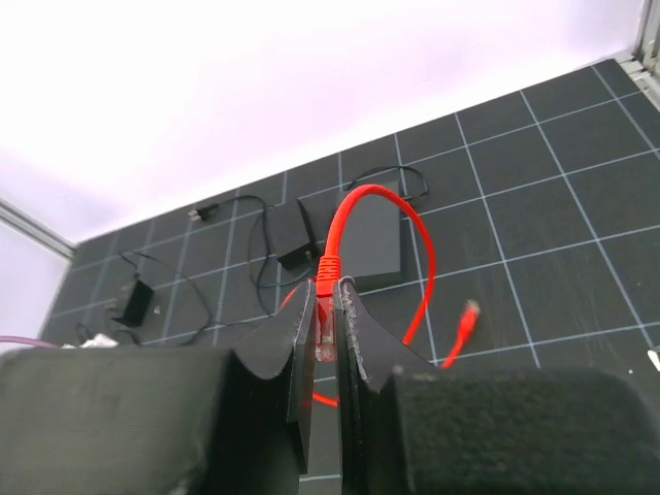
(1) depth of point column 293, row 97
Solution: 65.5 cm
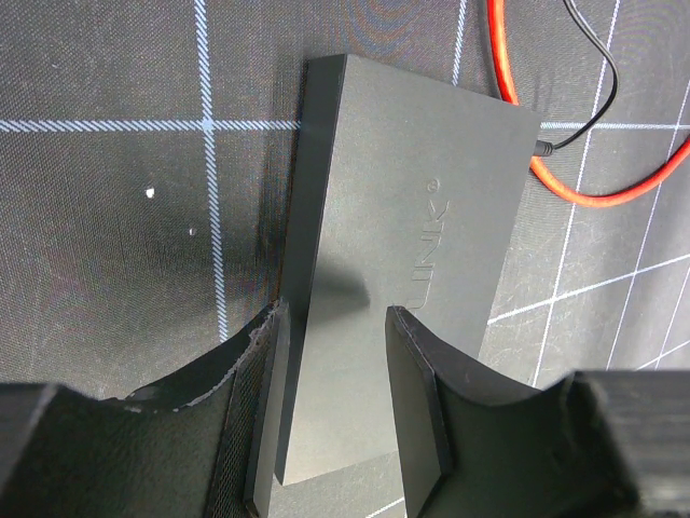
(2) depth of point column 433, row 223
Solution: 16.3 cm
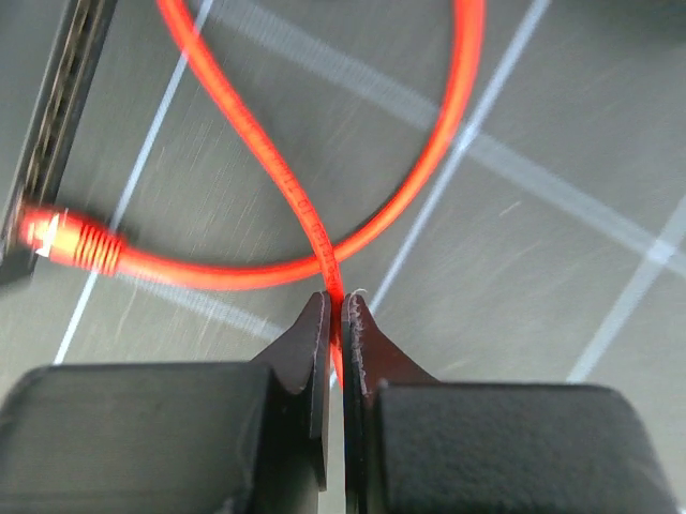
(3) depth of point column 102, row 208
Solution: 16.2 cm
